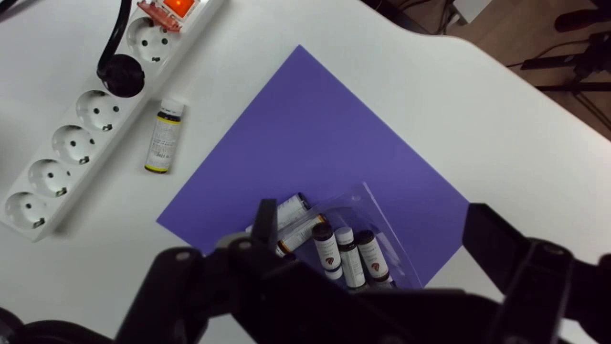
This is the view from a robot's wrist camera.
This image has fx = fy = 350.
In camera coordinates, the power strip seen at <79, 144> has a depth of 36.1 centimetres.
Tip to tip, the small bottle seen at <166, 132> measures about 7.9 centimetres.
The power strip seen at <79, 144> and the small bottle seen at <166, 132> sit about 8.8 centimetres from each other.
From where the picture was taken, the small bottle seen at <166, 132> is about 36.6 centimetres away.
